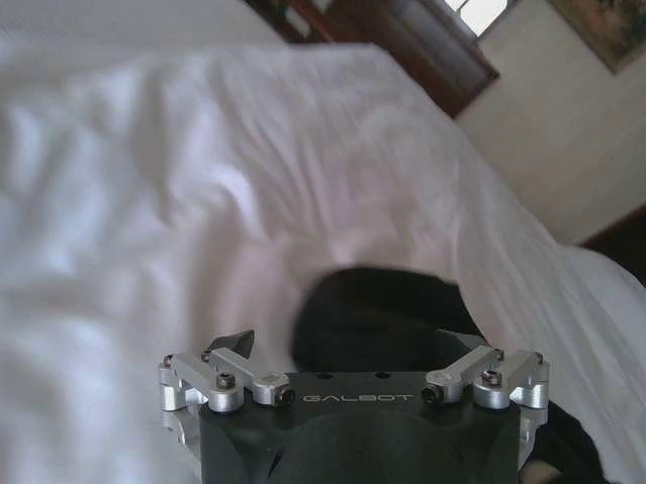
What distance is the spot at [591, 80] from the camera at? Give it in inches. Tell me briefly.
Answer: About 111.6 inches from the camera.
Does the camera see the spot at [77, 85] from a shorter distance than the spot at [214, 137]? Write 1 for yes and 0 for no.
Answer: 1
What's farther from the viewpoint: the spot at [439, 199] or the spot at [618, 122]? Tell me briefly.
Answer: The spot at [618, 122] is further.
